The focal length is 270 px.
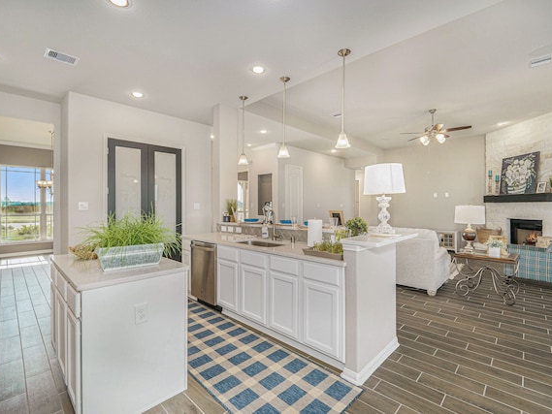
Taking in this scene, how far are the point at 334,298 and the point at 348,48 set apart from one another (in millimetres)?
2355

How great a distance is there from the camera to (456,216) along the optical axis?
14.8 feet

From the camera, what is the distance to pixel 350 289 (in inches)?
78.2

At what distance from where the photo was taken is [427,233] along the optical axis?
4082 millimetres

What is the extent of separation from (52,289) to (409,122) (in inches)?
250

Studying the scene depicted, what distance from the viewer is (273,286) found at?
2566mm

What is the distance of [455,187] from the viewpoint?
7.43m

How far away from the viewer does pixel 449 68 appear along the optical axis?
136 inches

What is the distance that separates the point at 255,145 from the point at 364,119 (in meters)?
2.92

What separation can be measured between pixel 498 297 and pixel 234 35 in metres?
4.63

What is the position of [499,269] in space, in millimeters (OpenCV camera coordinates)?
(4364, 1214, 5220)

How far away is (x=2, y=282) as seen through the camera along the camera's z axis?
4599 millimetres

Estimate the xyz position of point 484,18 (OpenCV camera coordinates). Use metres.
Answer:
(1.97, -1.78, 2.53)

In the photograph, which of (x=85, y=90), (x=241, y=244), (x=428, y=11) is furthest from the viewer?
(x=85, y=90)

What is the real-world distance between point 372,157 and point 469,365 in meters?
6.88

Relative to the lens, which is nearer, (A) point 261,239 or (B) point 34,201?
(A) point 261,239

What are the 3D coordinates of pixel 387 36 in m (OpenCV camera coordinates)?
(1.02, -1.56, 2.46)

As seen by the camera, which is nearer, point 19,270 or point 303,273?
point 303,273

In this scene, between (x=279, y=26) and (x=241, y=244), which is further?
(x=241, y=244)

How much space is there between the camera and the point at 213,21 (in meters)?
2.32

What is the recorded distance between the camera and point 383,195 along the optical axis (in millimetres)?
2558

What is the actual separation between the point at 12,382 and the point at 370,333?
106 inches

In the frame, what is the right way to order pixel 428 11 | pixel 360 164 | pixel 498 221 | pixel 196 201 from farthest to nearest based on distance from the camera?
1. pixel 360 164
2. pixel 498 221
3. pixel 196 201
4. pixel 428 11
